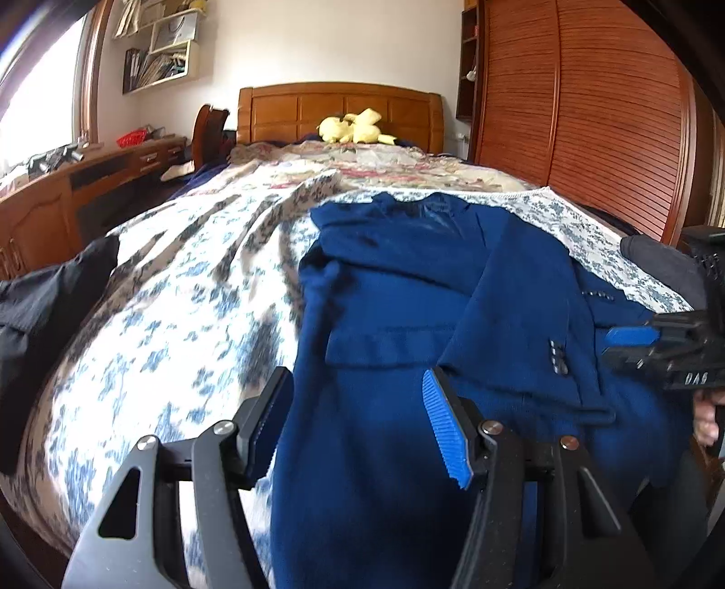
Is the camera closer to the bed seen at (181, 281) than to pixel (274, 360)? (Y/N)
N
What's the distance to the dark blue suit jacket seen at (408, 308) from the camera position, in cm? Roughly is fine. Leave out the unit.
24
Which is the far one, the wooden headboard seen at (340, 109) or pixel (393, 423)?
wooden headboard seen at (340, 109)
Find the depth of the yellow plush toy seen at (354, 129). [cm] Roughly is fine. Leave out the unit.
149
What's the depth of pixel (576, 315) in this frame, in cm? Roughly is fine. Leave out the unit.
23
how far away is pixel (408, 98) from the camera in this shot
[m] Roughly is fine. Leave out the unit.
1.59
